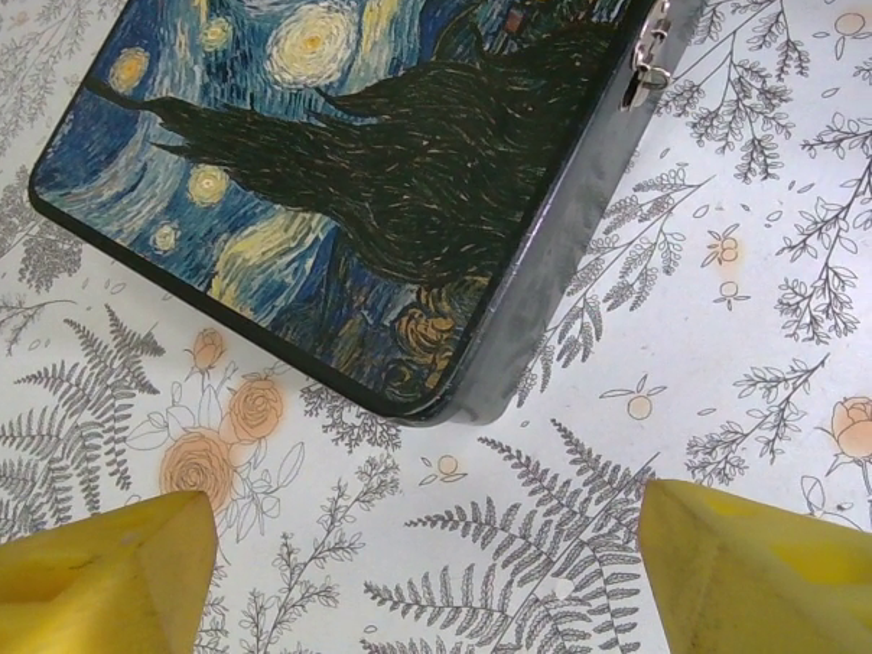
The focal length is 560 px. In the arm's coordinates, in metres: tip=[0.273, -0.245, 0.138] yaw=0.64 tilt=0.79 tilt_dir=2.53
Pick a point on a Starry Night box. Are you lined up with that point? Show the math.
Starry Night box: pixel (363, 159)
Spot straight below the gripper: (527, 491)
Offset right in the image ~ -0.027 m
Offset up in the image ~ 0.091 m
Image right, in the arm's axes = (cos(yaw), sin(yaw)) = (cos(0.64), sin(0.64)) = (0.802, 0.597)
Image up, in the arm's axes = (-sin(yaw), cos(yaw)) = (-0.597, 0.802)
Move = offset right * image right + offset up * image up = -0.027 * (0.802, 0.597) + 0.091 * (-0.597, 0.802) = (-0.076, 0.057) m
Target = tip + move = (0.273, -0.245) + (-0.076, 0.057) = (0.197, -0.188) m
Length of the move = sqrt((-0.076)**2 + 0.057**2) = 0.095 m
Lined up (within 0.02 m)? 0.095 >= 0.02, so no
